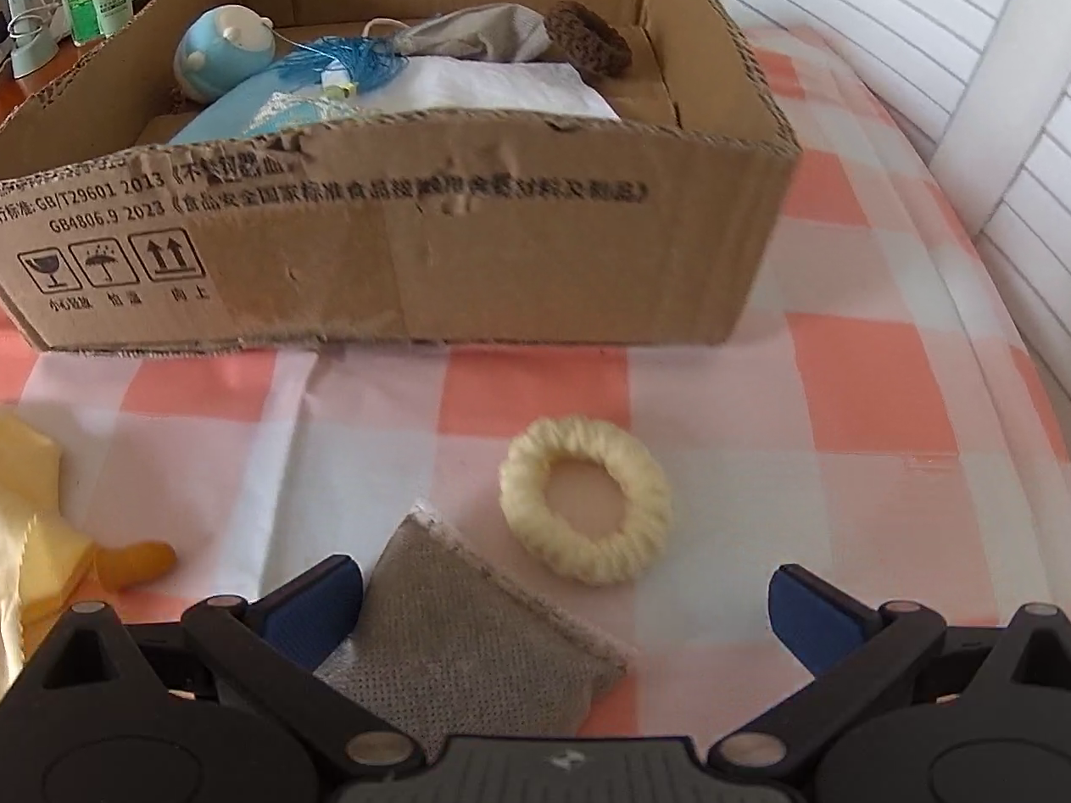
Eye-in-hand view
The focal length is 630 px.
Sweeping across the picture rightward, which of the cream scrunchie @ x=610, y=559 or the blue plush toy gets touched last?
the cream scrunchie

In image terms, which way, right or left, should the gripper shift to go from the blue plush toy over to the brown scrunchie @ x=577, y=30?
right

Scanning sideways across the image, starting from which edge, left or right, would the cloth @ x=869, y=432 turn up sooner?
right

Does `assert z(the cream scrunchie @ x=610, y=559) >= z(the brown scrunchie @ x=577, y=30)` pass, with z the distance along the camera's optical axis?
no

